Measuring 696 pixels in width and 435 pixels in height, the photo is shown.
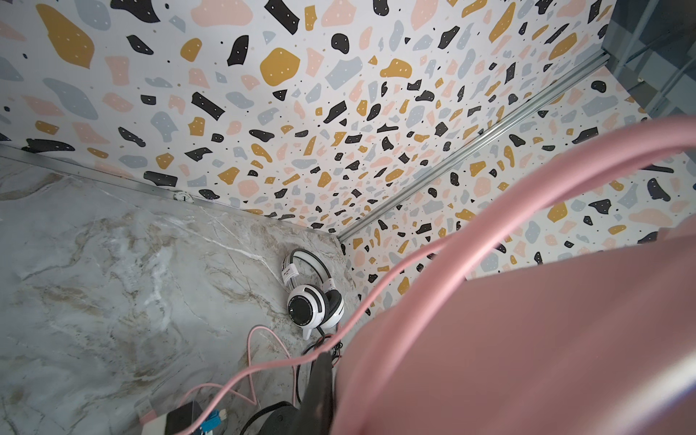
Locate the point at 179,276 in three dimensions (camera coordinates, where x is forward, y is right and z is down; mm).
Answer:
(442, -296, 81)

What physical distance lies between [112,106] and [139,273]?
9.53 inches

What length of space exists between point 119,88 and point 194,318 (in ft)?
1.149

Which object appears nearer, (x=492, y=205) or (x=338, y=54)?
(x=492, y=205)

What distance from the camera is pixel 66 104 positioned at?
0.344 m

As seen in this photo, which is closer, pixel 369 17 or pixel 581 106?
pixel 369 17

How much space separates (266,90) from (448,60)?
0.387 m

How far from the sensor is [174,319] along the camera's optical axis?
0.403 meters

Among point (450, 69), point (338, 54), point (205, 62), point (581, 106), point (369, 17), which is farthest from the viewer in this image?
point (581, 106)

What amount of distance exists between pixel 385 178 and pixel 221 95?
0.538 metres

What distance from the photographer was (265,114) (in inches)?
18.41

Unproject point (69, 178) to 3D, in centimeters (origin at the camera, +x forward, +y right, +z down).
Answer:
(38.3, -42.9, -7.5)

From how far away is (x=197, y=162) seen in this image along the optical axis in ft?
1.650

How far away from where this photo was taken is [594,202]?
663mm

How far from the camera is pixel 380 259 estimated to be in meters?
0.960

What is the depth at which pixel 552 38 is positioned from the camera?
0.578 m

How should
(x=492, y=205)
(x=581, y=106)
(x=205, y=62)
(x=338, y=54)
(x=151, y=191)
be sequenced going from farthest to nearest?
(x=581, y=106), (x=151, y=191), (x=338, y=54), (x=205, y=62), (x=492, y=205)

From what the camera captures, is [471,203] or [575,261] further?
[471,203]

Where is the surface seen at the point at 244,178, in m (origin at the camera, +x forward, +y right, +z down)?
(0.589, -0.240, -0.113)

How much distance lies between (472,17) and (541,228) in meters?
0.558

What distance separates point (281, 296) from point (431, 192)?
0.619 meters

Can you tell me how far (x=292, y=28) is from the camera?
0.368 meters

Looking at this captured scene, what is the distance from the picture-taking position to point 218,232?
0.553 m
